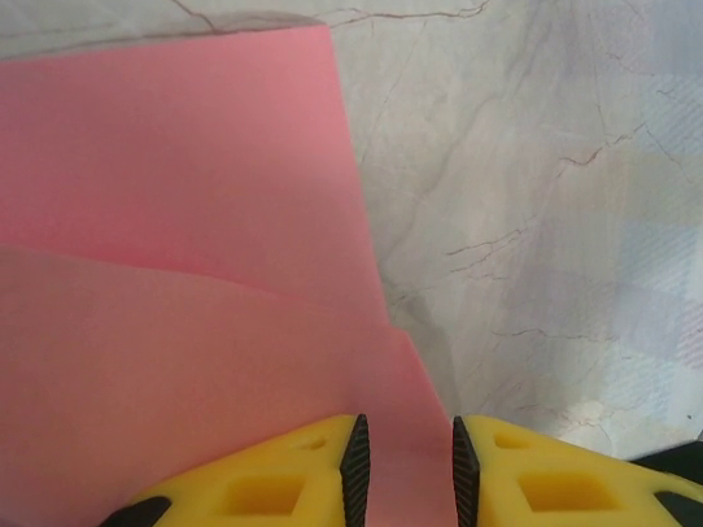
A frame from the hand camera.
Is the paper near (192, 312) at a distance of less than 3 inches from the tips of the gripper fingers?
Yes.

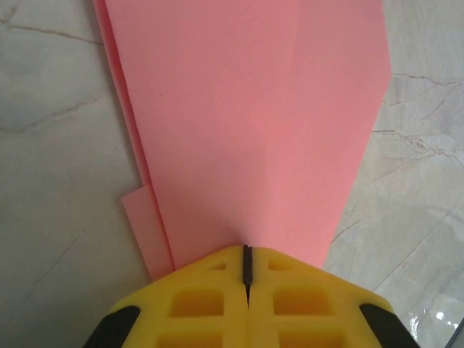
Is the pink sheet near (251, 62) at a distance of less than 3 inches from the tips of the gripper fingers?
Yes.

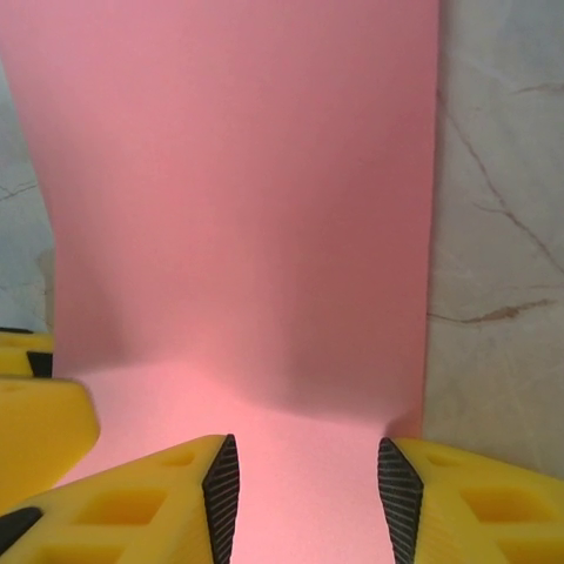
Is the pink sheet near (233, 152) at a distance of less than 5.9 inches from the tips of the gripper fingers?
Yes.

